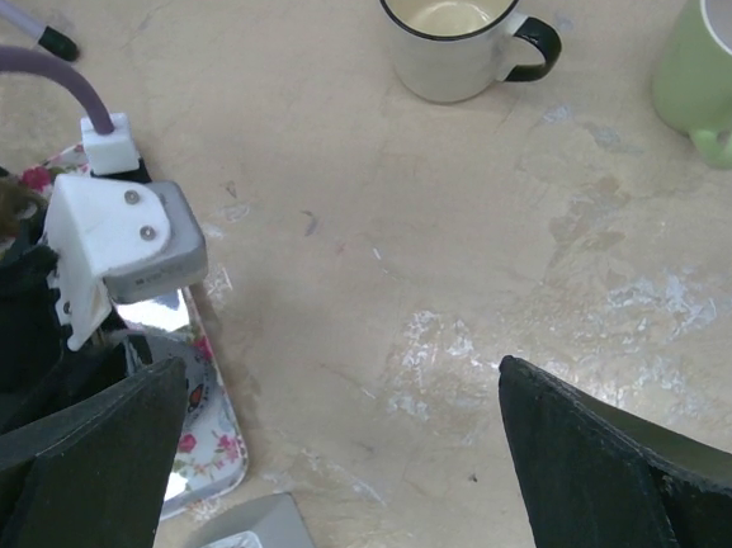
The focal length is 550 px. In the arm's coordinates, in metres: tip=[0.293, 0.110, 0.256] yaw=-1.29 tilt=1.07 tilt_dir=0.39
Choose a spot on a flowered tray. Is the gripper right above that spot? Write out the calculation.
Flowered tray: pixel (213, 457)
Spot straight below the gripper: (408, 423)
Error right in the picture ≈ -0.140 m
Error up in the picture ≈ -0.022 m
Picture right, in the arm's axes = (cos(yaw), sin(yaw)) = (cos(-1.29), sin(-1.29)) = (0.277, -0.961)
Picture up, in the arm's axes = (-sin(yaw), cos(yaw)) = (0.961, 0.277)
Move = error right × picture right + error up × picture up = -0.140 × (0.277, -0.961) + (-0.022) × (0.961, 0.277) = (-0.060, 0.128) m
Target = tip + move = (0.293, 0.110) + (-0.060, 0.128) = (0.233, 0.238) m
Distance to move = √((-0.060)² + 0.128²) = 0.141 m
Lined up (within 0.02 m)? 0.141 ≥ 0.02, so no
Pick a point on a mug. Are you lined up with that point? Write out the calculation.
Mug: pixel (452, 57)
Spot straight below the gripper: (408, 423)
Error right in the picture ≈ 0.041 m
Error up in the picture ≈ 0.217 m
Picture right, in the arm's axes = (cos(yaw), sin(yaw)) = (cos(-1.29), sin(-1.29)) = (0.277, -0.961)
Picture up, in the arm's axes = (-sin(yaw), cos(yaw)) = (0.961, 0.277)
Move = error right × picture right + error up × picture up = 0.041 × (0.277, -0.961) + 0.217 × (0.961, 0.277) = (0.220, 0.021) m
Target = tip + move = (0.293, 0.110) + (0.220, 0.021) = (0.513, 0.131) m
Distance to move = √(0.220² + 0.021²) = 0.221 m
Lined up (within 0.02 m)? 0.221 ≥ 0.02, so no
